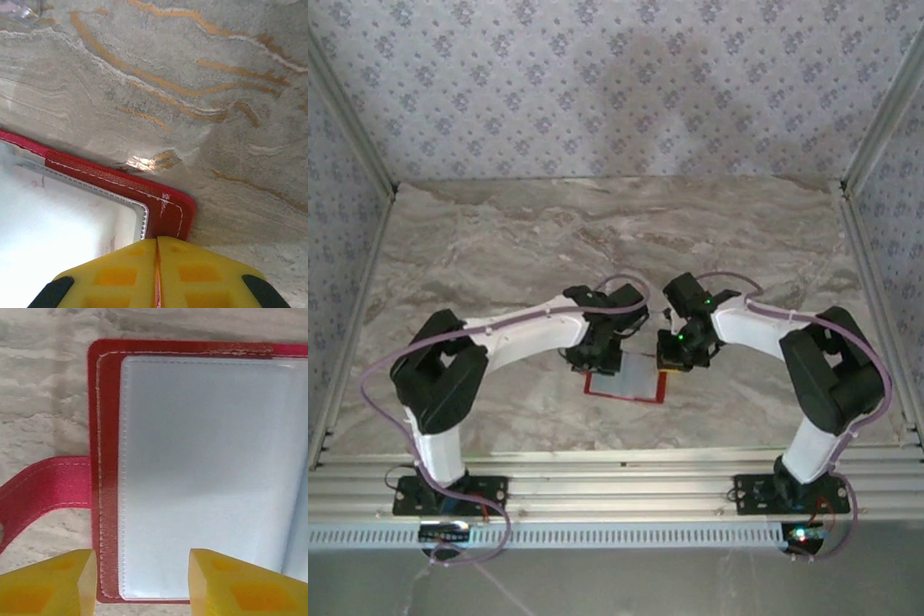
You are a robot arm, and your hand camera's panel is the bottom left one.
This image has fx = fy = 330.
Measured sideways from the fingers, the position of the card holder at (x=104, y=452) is 0.013 m to the left.
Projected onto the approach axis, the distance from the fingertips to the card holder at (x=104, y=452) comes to 0.033 m.
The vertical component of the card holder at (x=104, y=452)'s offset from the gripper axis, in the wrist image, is 0.020 m up.
